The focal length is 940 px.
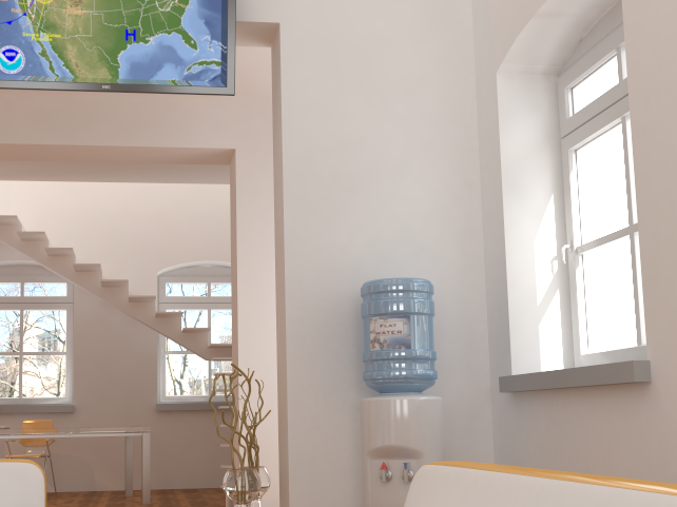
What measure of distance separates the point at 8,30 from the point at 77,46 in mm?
357

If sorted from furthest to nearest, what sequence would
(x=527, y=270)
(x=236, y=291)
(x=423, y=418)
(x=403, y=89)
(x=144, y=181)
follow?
(x=144, y=181) > (x=236, y=291) > (x=403, y=89) > (x=527, y=270) > (x=423, y=418)

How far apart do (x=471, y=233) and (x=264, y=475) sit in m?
1.76

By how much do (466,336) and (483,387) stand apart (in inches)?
11.3

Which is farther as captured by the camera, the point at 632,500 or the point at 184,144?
the point at 184,144

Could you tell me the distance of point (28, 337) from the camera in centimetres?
1278

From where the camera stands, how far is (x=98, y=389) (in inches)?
427

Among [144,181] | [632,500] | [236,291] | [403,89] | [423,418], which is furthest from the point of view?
[144,181]

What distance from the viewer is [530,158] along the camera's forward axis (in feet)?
16.7

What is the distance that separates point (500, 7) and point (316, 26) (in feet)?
3.27

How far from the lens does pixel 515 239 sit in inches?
196

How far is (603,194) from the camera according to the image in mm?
5141

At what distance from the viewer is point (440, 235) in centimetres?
524

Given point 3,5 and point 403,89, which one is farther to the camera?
point 403,89

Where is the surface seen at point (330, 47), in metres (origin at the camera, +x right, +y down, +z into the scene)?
(-0.05, -1.15, 5.29)

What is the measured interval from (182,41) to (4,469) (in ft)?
8.20

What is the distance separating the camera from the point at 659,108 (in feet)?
11.7

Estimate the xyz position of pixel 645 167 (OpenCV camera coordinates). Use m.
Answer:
(1.15, -0.32, 3.65)

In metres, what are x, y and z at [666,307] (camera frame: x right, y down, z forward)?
(1.18, 0.20, 3.48)

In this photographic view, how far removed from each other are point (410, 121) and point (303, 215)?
828 mm

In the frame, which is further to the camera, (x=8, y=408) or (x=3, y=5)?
(x=8, y=408)

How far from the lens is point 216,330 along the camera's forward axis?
1335 cm

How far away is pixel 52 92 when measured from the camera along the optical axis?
729 centimetres
